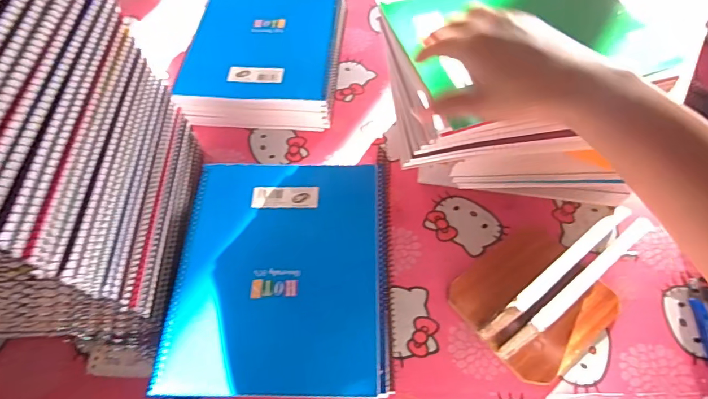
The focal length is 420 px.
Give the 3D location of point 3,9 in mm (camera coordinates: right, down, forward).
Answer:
(-218, -118, 273)

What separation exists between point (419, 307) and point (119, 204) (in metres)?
0.312

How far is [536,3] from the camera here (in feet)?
1.524

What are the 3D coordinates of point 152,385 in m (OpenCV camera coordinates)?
(-0.177, 0.164, 0.368)

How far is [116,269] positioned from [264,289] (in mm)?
130

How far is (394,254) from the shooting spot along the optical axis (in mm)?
493

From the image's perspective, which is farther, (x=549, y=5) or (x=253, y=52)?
(x=253, y=52)

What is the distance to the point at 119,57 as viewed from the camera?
39.1 cm

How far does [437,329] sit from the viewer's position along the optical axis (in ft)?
1.471

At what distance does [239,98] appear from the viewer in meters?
0.558

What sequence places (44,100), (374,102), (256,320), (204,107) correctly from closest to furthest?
(44,100) → (256,320) → (204,107) → (374,102)

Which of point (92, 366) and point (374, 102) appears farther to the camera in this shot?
point (374, 102)

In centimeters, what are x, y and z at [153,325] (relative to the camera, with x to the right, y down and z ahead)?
(-20.0, 12.6, 41.8)

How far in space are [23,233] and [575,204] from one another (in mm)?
550

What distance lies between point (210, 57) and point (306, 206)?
27.9 centimetres

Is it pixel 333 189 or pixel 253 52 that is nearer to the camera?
pixel 333 189

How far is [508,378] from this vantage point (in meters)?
0.419

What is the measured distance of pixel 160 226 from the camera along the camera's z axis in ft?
1.470

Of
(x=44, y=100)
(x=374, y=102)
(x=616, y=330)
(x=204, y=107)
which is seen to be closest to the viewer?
(x=44, y=100)

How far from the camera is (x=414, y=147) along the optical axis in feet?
1.394

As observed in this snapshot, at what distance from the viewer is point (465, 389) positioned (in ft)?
1.360

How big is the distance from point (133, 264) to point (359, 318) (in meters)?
0.215

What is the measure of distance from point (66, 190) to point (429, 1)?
1.290ft
